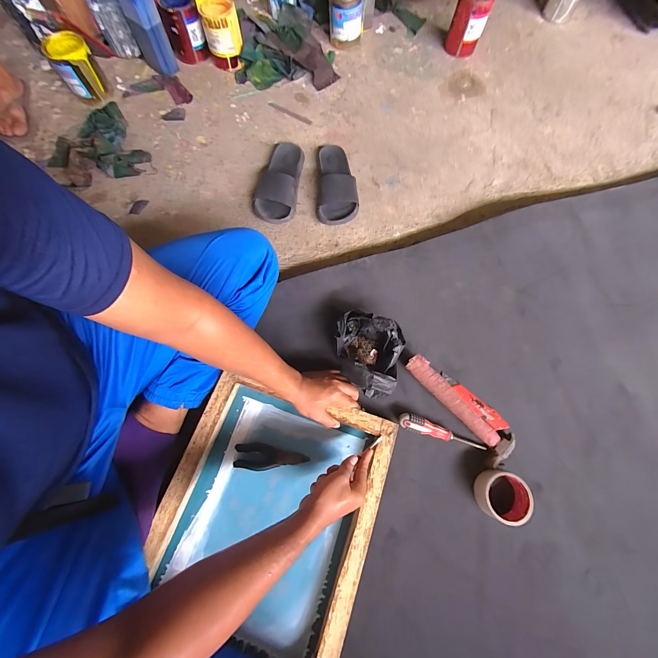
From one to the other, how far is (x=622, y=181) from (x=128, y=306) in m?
1.237

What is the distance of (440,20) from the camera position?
104.4 centimetres

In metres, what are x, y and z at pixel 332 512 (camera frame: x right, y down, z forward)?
(0.006, 0.280, 0.440)

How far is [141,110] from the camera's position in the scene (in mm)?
845

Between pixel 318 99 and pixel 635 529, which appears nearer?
pixel 635 529

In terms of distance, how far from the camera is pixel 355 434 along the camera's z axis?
601 millimetres

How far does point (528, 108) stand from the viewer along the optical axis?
3.091ft

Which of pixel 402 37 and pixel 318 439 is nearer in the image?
pixel 318 439

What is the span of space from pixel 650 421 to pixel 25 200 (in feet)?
3.383

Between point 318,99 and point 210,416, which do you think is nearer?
point 210,416

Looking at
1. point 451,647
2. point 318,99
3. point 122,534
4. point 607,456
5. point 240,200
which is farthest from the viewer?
point 318,99

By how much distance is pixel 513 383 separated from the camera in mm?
645

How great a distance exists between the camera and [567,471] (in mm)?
574

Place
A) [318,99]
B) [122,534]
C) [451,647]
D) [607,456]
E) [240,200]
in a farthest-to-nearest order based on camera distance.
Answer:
[318,99] > [240,200] > [607,456] > [451,647] > [122,534]

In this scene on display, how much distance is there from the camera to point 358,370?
0.542 metres

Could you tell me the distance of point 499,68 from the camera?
100.7 centimetres

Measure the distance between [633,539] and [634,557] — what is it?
2.9 cm

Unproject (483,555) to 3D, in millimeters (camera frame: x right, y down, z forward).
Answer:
(289, 425, 541)

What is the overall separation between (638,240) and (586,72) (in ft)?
2.160

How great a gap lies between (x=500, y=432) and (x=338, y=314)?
425 millimetres

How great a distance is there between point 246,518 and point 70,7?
1451mm

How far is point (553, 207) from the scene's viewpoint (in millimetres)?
749

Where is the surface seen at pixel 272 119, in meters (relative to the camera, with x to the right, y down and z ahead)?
(-0.178, -0.660, 0.909)
